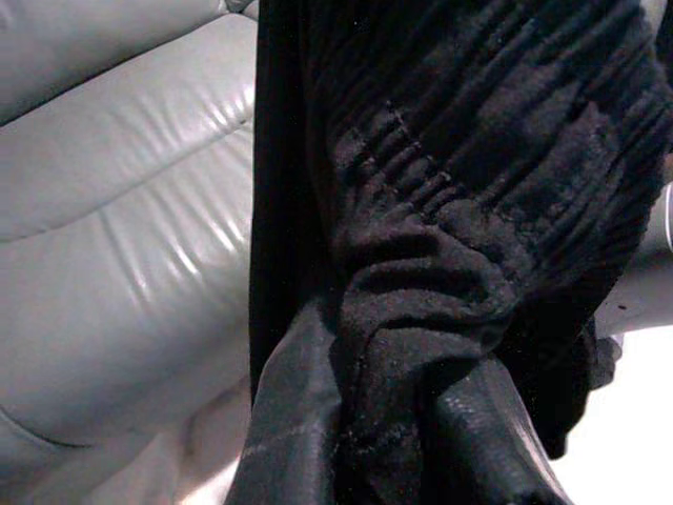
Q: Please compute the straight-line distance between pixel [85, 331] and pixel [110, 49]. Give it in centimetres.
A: ~47.0 centimeters
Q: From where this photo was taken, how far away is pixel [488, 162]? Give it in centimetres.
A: It's roughly 6.1 centimeters from the lens.
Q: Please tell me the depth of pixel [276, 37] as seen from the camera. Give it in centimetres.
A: 8.4 centimeters.
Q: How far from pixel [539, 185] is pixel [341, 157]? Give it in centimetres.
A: It's about 3.0 centimeters.
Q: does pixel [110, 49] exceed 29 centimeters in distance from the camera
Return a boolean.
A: True
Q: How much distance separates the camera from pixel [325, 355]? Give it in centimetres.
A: Close to 6.4 centimeters.
